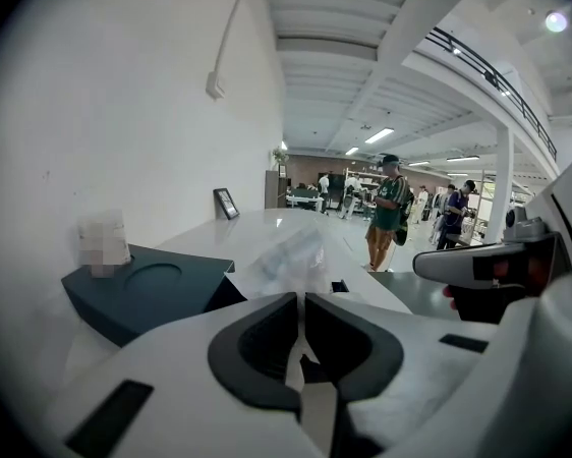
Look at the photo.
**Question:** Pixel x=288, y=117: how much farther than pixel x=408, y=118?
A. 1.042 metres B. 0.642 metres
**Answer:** A.

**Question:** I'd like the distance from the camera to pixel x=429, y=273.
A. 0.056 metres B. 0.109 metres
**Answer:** B.

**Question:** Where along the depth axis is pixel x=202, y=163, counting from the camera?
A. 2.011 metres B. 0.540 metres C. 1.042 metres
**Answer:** B.

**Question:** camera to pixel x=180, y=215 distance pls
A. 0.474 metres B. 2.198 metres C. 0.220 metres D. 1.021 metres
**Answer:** A.

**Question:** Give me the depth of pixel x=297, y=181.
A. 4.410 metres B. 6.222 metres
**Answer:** A.

